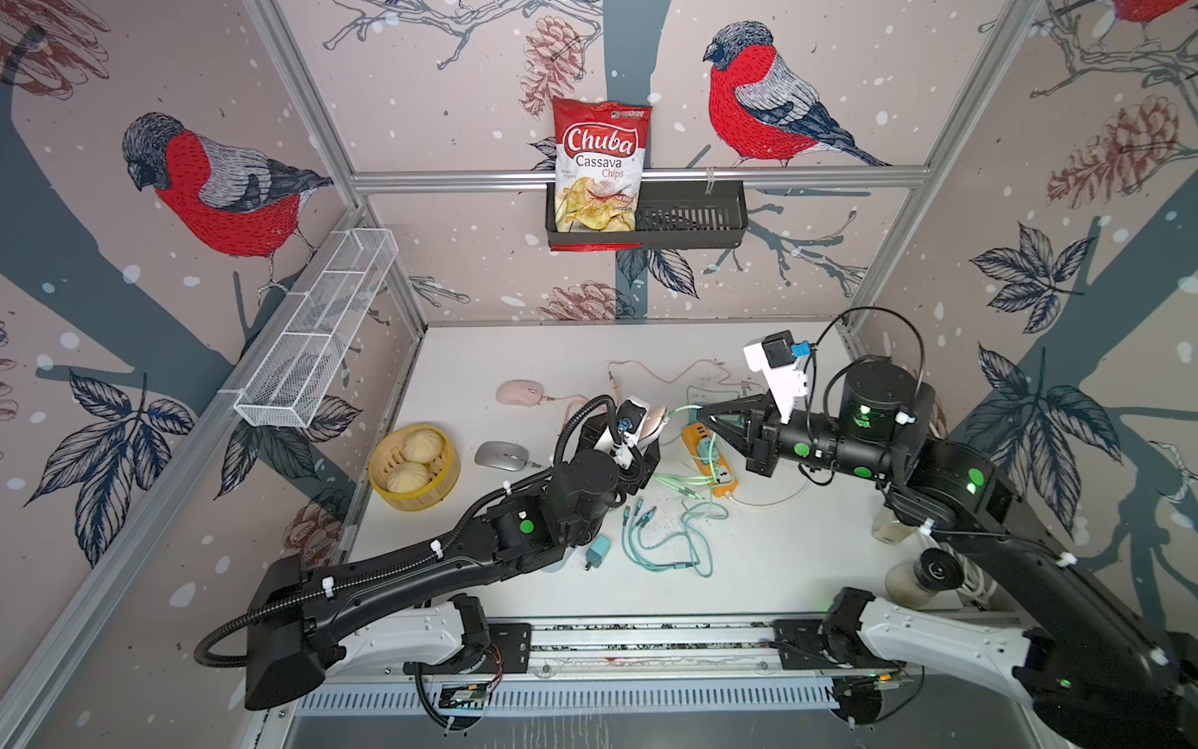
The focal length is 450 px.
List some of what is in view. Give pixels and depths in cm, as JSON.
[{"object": "teal charging cable", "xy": [676, 552], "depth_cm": 85.1}, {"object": "right rear frame post", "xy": [872, 276], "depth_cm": 114.3}]
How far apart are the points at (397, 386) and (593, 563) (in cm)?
69.7
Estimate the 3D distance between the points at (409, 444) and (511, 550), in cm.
53.4
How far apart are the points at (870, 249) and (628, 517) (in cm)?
86.1
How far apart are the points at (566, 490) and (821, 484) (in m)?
0.296
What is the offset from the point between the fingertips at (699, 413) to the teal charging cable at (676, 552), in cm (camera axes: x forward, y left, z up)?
29.3, -1.3, -29.4
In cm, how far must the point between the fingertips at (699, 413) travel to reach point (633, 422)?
8.2
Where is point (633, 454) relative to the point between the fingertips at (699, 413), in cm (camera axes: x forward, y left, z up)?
-0.3, 8.2, -4.9
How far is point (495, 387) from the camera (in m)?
1.101
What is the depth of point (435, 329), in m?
1.240
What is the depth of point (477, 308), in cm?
123.7
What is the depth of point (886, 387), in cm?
40.7
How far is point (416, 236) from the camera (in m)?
1.087
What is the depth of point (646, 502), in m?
0.918
